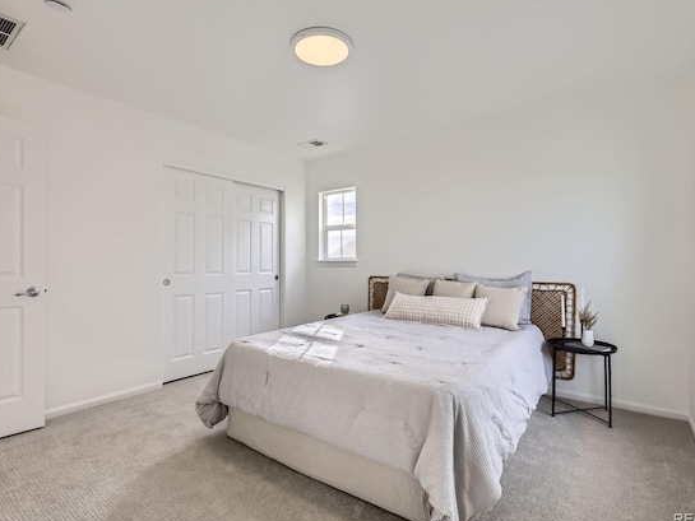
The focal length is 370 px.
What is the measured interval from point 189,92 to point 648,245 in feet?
12.4

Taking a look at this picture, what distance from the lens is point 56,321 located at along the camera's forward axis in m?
2.81

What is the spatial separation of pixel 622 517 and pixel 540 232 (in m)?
2.17

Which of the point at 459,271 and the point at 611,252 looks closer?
the point at 611,252

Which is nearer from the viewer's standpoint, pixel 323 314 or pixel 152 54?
pixel 152 54

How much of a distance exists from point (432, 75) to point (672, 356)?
8.97ft

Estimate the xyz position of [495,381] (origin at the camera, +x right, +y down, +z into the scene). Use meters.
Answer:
(0.73, 0.60, 1.81)

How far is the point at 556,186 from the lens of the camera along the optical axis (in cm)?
317

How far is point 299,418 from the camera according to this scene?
191 cm

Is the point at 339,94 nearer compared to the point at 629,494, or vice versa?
the point at 629,494

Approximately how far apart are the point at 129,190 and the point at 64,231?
24.3 inches

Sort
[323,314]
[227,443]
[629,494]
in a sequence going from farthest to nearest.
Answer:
[323,314] > [227,443] > [629,494]

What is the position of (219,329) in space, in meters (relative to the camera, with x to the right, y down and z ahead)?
(-1.41, 0.76, 4.05)

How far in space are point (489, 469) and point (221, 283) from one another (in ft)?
10.9

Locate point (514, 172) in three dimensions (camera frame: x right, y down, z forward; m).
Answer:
(1.55, -0.82, 3.38)

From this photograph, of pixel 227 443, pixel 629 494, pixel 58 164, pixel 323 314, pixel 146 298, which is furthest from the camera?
pixel 323 314

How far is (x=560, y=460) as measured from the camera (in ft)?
7.02

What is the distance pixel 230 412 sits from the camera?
2392 mm

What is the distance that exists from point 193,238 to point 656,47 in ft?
13.2

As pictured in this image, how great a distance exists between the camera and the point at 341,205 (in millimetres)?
4782

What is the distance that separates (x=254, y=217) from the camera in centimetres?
446

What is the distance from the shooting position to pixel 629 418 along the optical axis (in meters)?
2.71

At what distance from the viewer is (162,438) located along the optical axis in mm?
2423
